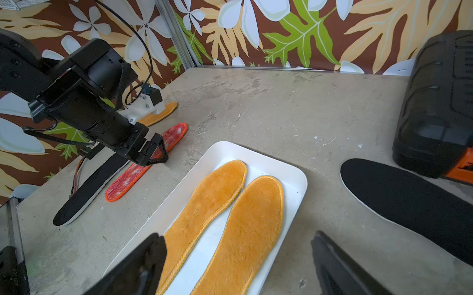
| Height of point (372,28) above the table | 8 centimetres. |
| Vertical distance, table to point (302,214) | 0 centimetres. |
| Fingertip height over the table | 16 centimetres. |
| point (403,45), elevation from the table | 5 centimetres. |
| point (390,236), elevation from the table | 0 centimetres. |
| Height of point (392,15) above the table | 10 centimetres. |
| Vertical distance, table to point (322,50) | 4 centimetres. |
